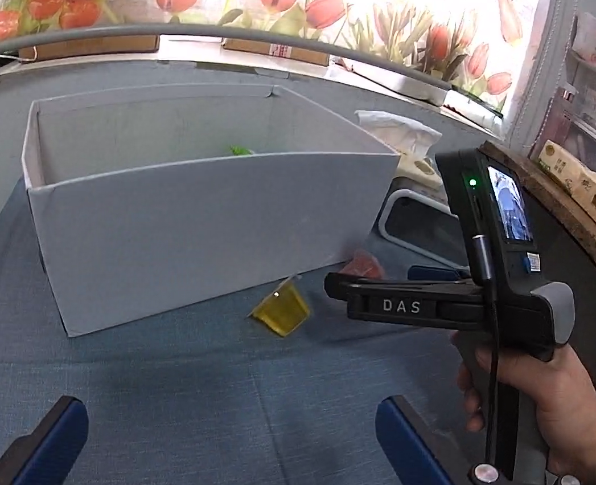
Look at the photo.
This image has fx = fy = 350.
Q1. Depth to the spot at x=52, y=259, please. Give it in cm. Round it. Tell me briefly.
A1. Its depth is about 16 centimetres.

Q2. Distance between the spot at x=218, y=180 and the spot at x=52, y=259 please
Give it in cm. Round it. Tell me briefly.
A2. Around 11 centimetres.

Q3. Looking at this photo, what's the depth of the spot at x=449, y=143? Give it in cm. Round it. Tell me briefly.
A3. 67 centimetres.

